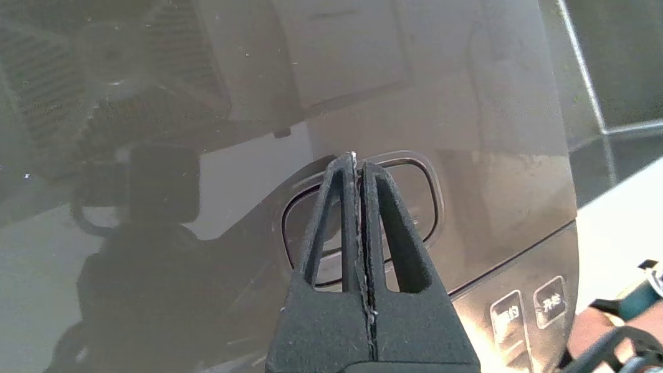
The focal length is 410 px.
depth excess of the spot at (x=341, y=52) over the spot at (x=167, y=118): 3.3 centimetres
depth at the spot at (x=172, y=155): 15.4 centimetres
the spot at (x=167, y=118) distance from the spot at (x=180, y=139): 0.9 centimetres
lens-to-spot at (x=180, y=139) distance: 15.5 centimetres
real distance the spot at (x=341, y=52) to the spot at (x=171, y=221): 10.5 centimetres
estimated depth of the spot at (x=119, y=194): 14.6 centimetres
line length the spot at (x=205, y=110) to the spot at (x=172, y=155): 2.2 centimetres
